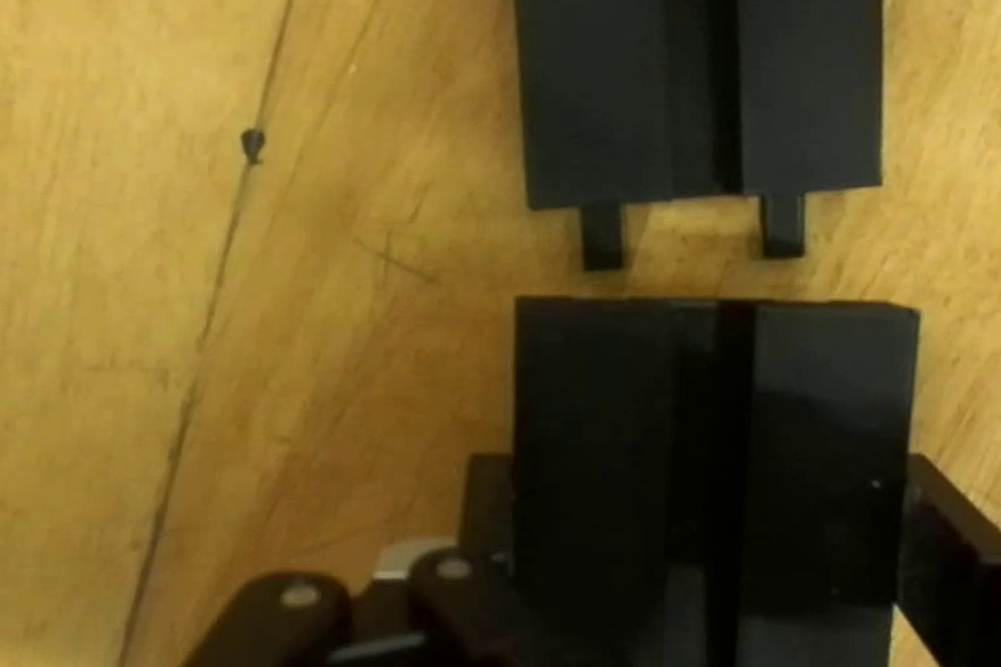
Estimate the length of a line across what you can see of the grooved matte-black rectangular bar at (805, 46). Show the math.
Actual size ~ 2.5 cm
Opposite edges: (739, 46), (882, 46)
Size in the image = 882 - 739 = 143 px
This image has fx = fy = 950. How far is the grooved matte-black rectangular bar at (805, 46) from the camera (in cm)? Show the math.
Distance = focal length * actual size / size in the image = 950 * 2.5 / 143 = 16.6 cm
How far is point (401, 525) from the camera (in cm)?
19.3
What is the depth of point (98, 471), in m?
0.19
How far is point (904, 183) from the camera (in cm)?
18.6
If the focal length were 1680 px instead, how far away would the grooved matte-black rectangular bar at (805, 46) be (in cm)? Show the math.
Distance = focal length * actual size / size in the image = 1680 * 2.5 / 143 = 29.4 cm
